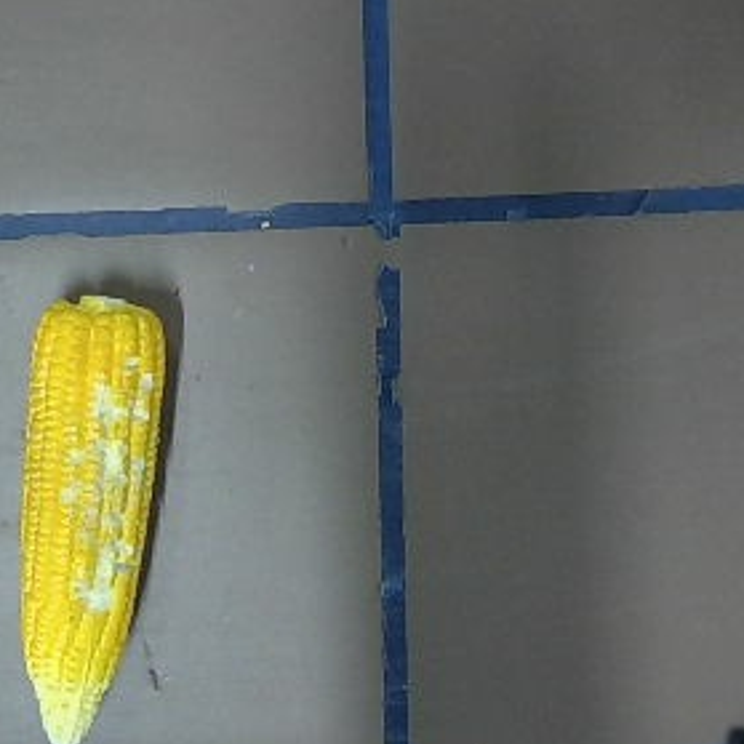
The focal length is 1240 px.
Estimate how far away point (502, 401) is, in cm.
50.9
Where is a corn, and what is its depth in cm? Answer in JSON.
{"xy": [92, 518], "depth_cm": 47.3}
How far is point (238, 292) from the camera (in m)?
0.50
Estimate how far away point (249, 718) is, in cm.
53.1
